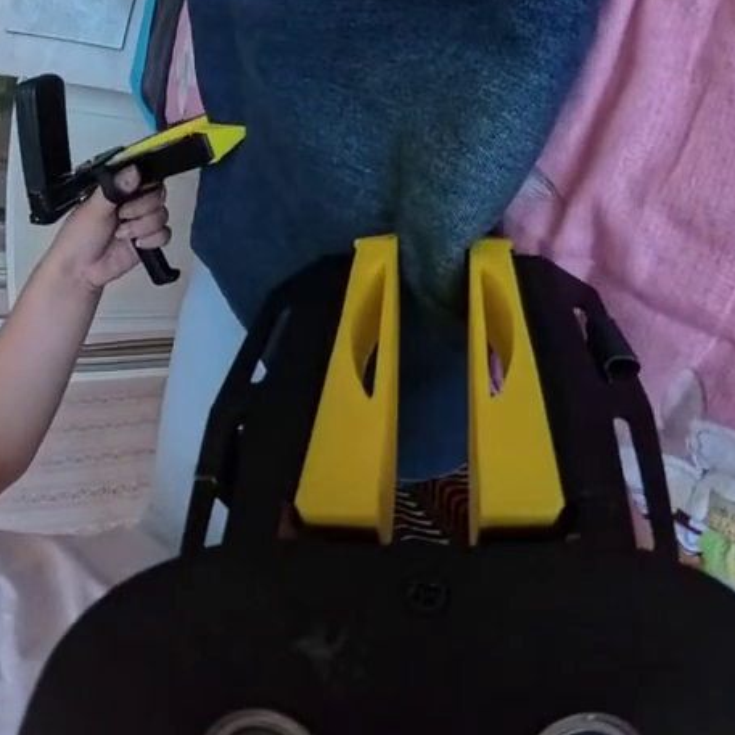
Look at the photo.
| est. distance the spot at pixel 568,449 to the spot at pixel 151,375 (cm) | 177.3 |
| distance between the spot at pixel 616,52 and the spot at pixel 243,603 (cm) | 17.2 |
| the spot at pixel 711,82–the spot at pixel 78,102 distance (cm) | 147.2 |
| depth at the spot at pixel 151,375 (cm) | 163.2 |
